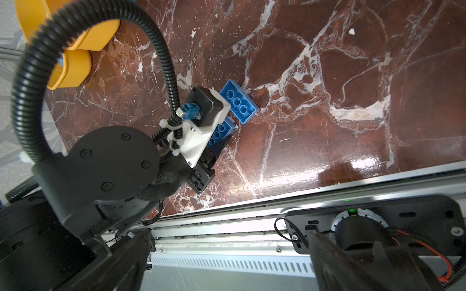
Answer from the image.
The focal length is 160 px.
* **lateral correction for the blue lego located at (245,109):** Right
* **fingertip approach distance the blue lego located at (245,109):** 20.1 cm
